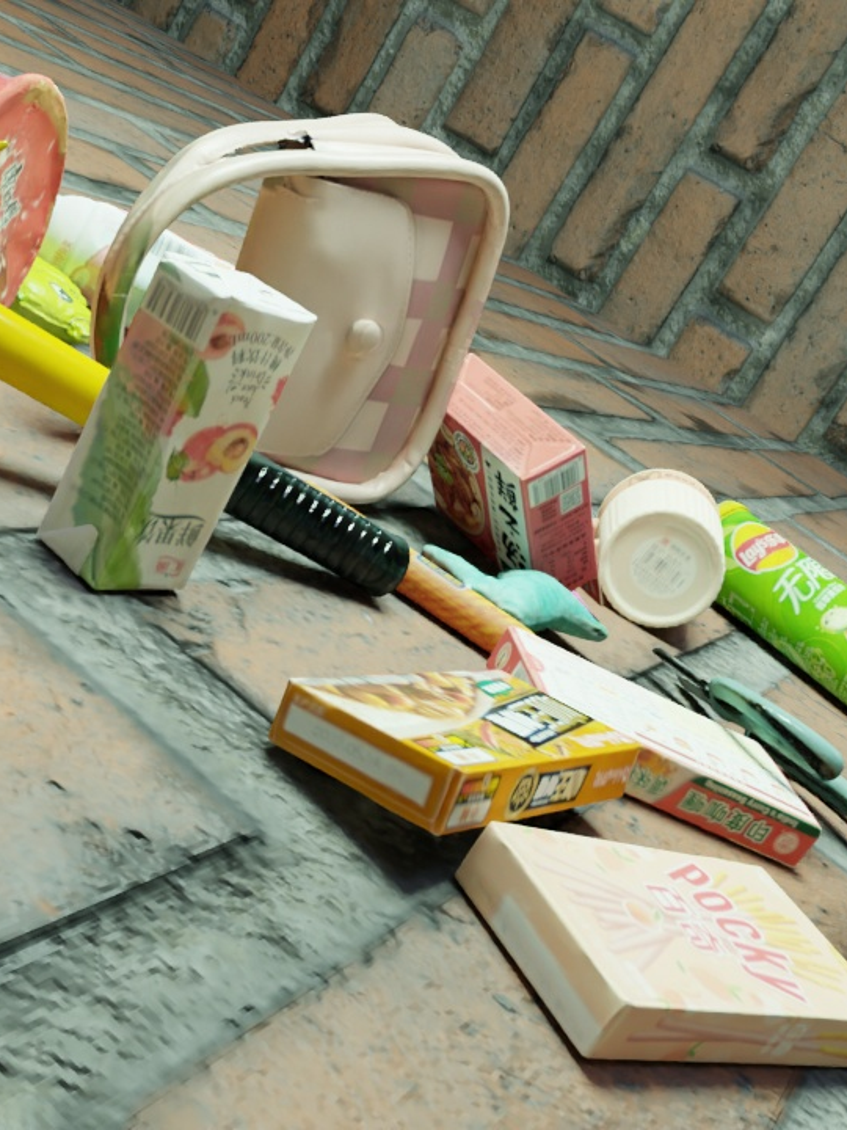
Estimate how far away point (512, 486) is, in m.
0.81
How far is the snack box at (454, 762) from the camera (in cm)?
53.6
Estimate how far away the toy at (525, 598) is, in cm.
75.9
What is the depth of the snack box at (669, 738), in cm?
67.0
